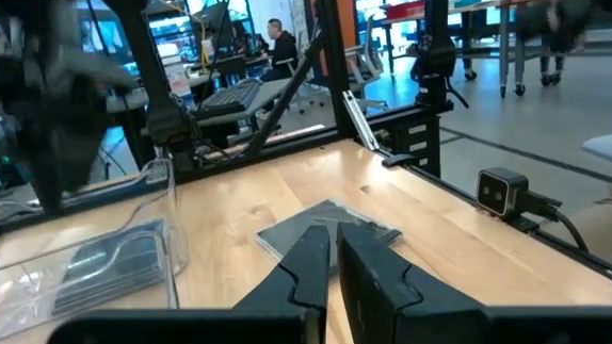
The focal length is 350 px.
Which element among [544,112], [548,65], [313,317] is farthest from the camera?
[548,65]

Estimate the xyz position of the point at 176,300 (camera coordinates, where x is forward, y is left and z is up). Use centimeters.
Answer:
(36.5, 13.9, -13.8)

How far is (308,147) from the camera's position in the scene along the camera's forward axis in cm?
76.6

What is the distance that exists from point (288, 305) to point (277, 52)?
445.9cm

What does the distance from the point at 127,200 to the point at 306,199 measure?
374 millimetres

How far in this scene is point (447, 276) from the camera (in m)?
0.33

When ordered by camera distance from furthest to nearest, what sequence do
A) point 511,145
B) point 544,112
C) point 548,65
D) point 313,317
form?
point 548,65 → point 544,112 → point 511,145 → point 313,317

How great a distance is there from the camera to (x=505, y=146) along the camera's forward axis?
255.5cm

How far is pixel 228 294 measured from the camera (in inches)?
14.17

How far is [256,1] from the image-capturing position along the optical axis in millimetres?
4092

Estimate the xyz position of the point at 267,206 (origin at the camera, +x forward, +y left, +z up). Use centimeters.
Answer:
(54.0, 6.2, -5.3)

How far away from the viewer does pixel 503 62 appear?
3653 millimetres

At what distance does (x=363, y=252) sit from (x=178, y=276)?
379 millimetres

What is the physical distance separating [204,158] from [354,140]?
12.93 inches

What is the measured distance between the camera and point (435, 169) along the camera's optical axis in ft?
2.77

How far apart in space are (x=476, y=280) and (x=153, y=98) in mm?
604

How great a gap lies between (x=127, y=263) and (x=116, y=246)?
67 mm

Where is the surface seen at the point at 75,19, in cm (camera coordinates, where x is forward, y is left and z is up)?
(32.9, 22.7, 15.0)

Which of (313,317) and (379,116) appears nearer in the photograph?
(313,317)

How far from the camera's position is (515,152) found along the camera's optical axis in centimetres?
245.0

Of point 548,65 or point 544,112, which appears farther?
point 548,65

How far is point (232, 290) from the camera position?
36.6cm

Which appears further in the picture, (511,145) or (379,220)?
(511,145)
